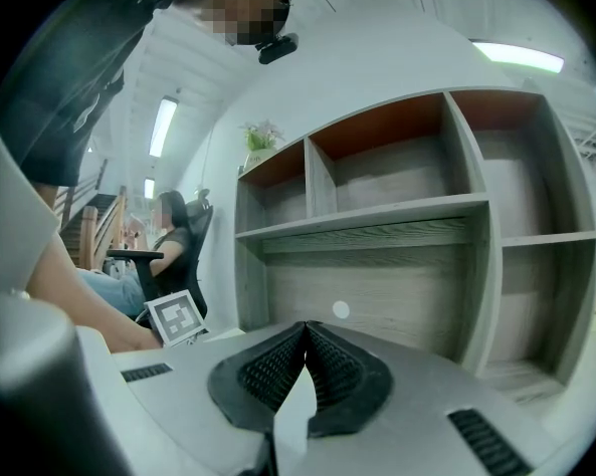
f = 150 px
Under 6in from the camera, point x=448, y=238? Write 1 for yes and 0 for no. 0
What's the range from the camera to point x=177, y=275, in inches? approximately 25.5in
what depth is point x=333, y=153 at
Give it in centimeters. approximately 38.4cm
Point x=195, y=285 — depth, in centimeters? approximately 70.8cm
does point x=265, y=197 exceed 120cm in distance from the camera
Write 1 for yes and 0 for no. 0
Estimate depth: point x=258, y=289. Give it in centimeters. approximately 54.2cm
